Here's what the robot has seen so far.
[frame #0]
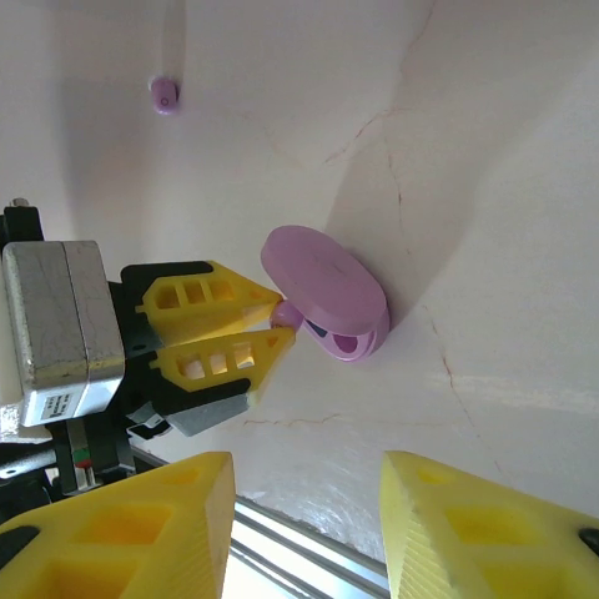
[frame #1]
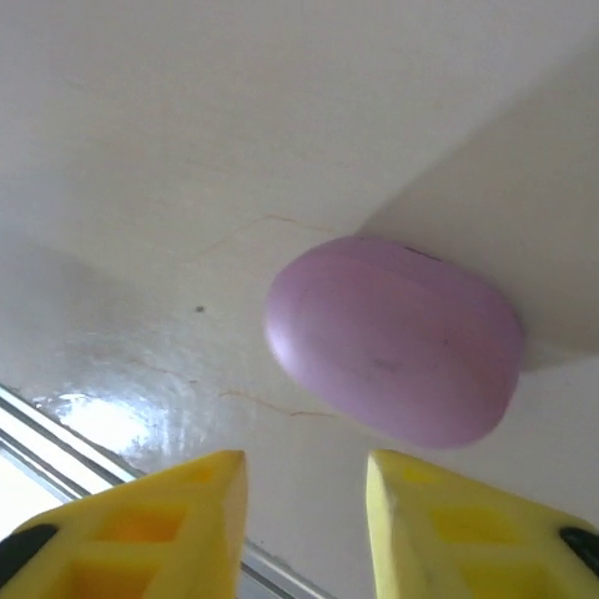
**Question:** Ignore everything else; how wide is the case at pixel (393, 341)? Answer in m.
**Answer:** Approximately 0.043 metres

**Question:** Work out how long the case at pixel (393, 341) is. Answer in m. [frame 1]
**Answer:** Approximately 0.060 metres

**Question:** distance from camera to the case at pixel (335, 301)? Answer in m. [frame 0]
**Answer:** Approximately 0.189 metres

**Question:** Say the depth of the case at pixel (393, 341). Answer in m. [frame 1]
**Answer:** Approximately 0.106 metres

